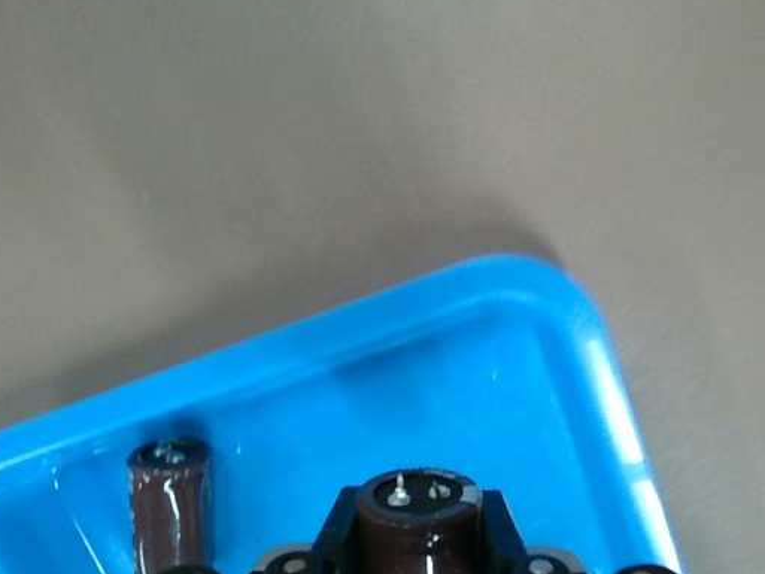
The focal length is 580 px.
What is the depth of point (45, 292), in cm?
23.2
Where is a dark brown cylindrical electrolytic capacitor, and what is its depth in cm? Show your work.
Pixel: (416, 513)
Endpoints: (363, 571), (476, 571)
Size in the image = 476 - 363 = 113 px
True size ~ 2.6 cm
Distance from the camera = focal length * true size / size in the image = 580 * 2.6 / 113 = 13.3 cm
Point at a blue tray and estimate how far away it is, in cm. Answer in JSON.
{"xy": [476, 369], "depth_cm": 22.8}
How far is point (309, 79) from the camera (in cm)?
21.0
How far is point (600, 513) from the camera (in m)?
0.23
